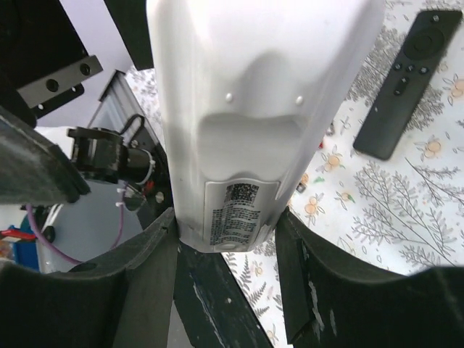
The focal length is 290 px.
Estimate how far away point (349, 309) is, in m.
0.058
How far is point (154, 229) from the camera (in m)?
0.110
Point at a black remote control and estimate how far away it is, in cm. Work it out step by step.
Position in the image: (416, 61)
Edge pixels: (390, 71), (425, 89)
Span in pixels = √((425 - 390)² + (89 - 71)²) = 39 px
Real span ≈ 3.8 cm
Depth = focal length × real span / span in pixels = 290 × 3.8 / 39 = 28.3 cm
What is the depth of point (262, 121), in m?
0.071
